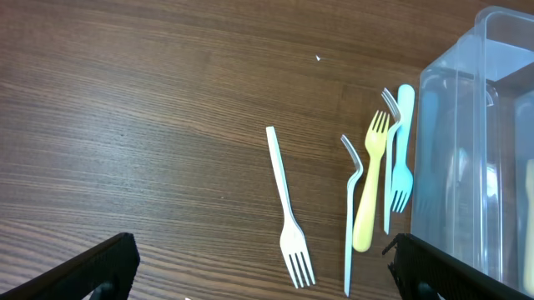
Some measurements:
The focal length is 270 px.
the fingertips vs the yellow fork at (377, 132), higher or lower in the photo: lower
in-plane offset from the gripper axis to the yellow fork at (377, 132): 5.1 inches right, then 1.9 inches down
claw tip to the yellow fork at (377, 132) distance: 10.4 inches
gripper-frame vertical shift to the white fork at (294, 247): 5.5 inches down
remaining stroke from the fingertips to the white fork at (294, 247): 5.3 inches
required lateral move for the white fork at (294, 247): right
